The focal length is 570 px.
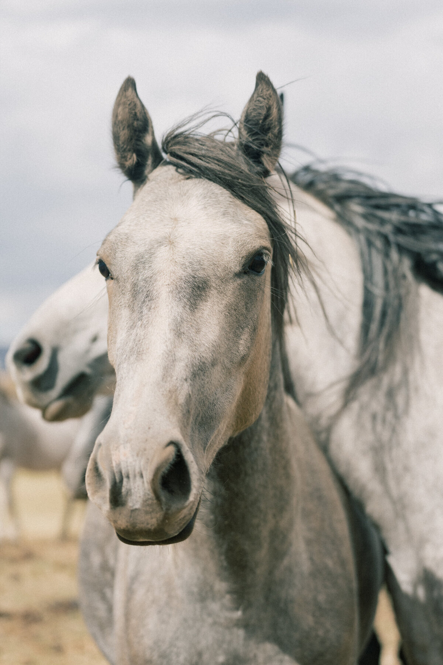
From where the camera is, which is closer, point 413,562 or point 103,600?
point 413,562

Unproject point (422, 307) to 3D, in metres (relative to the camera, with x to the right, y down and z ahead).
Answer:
(0.85, -0.11, 2.43)

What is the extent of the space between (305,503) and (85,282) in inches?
56.3

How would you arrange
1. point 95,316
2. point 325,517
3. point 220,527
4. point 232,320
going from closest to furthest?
point 232,320, point 220,527, point 325,517, point 95,316

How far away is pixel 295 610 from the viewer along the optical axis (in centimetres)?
184

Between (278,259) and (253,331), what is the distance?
1.28 ft

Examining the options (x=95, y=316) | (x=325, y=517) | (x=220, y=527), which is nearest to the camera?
(x=220, y=527)

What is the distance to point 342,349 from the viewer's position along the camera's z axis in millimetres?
2443

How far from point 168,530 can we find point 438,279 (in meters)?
1.75

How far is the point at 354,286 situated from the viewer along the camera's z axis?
250cm

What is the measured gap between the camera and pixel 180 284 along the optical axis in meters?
1.41

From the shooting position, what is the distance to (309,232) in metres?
2.50

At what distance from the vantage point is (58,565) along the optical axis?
777 cm

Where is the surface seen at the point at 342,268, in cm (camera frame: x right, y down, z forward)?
(53, -28, 250)

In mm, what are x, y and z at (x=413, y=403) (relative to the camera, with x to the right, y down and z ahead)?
(770, 285, 2305)

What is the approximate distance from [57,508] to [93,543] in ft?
42.1

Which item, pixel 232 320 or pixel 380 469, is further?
pixel 380 469

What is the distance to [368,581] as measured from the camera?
2.48 m

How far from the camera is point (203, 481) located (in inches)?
52.9

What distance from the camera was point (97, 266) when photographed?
8.48 ft

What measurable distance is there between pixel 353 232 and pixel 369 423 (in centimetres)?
89

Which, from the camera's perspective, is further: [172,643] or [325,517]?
[325,517]

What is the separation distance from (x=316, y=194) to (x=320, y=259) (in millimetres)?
487
